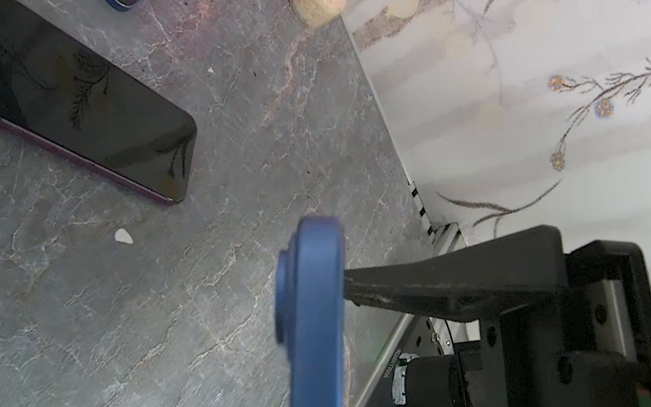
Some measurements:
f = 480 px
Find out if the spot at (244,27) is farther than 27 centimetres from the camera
yes
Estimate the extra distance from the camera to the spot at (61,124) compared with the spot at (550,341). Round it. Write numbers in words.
eleven centimetres
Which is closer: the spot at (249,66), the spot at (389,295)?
the spot at (389,295)
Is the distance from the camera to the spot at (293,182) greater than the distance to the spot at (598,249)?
yes
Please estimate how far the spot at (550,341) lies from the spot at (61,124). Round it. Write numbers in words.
twenty-seven centimetres
